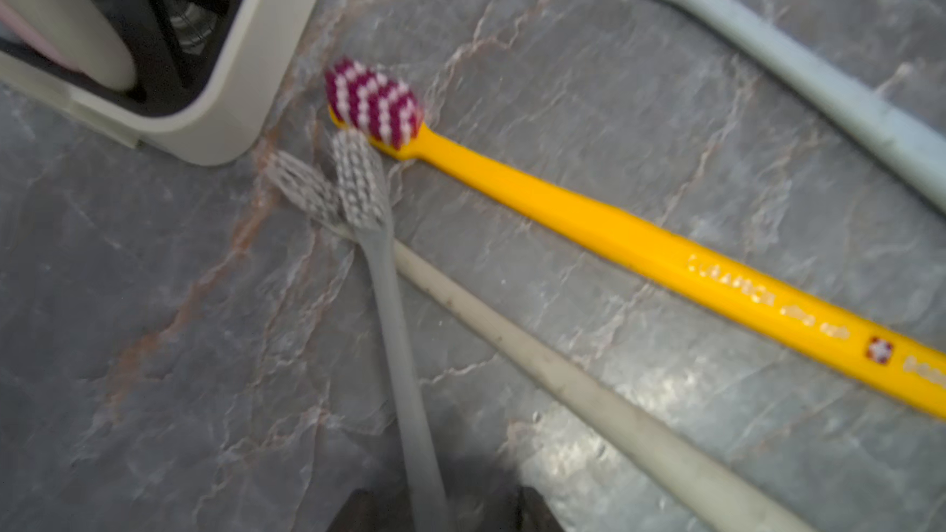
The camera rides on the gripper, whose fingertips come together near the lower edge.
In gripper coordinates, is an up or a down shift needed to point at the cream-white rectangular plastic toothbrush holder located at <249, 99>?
Up.

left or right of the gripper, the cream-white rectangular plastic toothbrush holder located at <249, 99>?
Left.

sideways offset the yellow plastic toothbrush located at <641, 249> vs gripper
5.2 cm right.

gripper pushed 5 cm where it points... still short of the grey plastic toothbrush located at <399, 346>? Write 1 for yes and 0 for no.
0

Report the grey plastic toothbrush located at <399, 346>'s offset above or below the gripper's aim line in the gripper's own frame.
3.5 cm up.

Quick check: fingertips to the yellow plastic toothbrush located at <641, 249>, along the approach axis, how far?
2.5 cm.

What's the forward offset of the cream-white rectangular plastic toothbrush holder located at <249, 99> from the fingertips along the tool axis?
4.1 cm.

